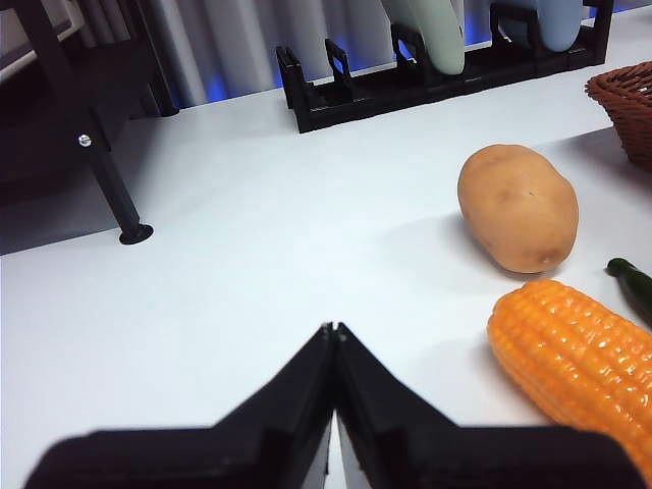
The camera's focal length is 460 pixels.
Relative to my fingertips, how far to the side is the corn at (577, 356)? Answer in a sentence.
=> The horizontal offset in the image from the tool tip to the corn at (577, 356) is 97 millimetres to the right.
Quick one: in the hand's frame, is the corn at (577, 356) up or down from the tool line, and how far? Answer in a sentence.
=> According to the wrist camera, the corn at (577, 356) sits relative to the claw's center line at 34 millimetres down.
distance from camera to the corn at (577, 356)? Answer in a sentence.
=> The camera is separated from the corn at (577, 356) by 185 millimetres.
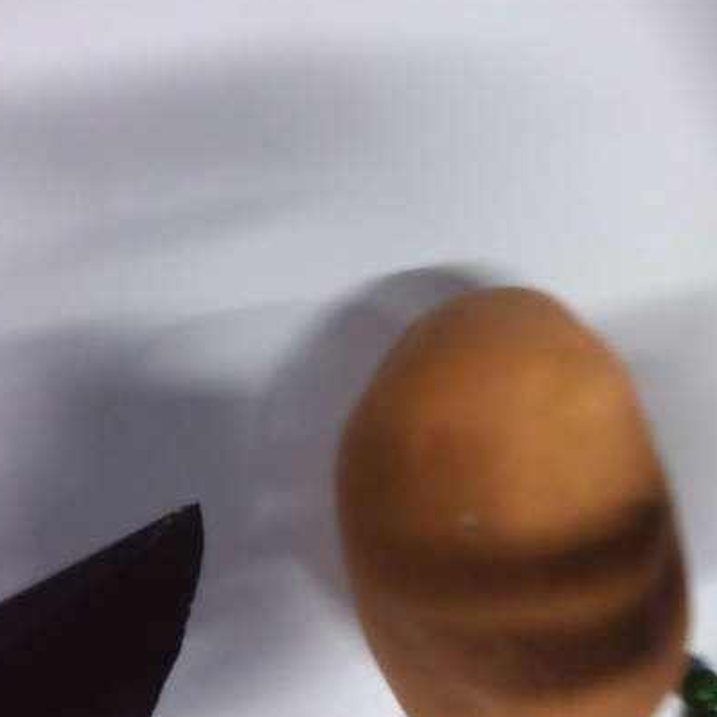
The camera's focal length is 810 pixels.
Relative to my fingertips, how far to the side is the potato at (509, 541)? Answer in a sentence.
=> The horizontal offset in the image from the tool tip to the potato at (509, 541) is 5 millimetres to the right.
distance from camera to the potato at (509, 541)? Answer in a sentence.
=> The camera is separated from the potato at (509, 541) by 129 millimetres.
